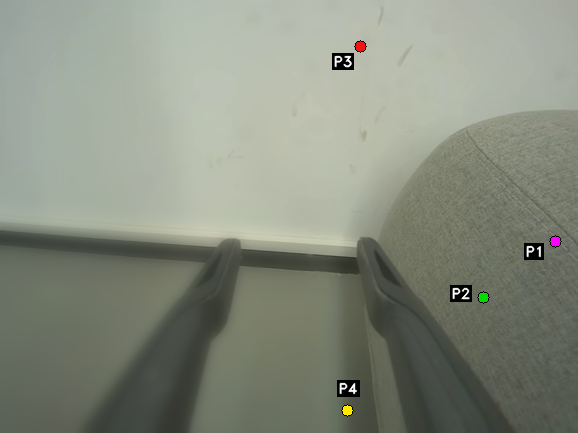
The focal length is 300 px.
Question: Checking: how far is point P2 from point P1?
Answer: 37 mm.

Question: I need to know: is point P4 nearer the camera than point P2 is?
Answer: No.

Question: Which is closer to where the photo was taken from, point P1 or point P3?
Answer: Point P1.

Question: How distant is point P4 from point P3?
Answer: 413 mm.

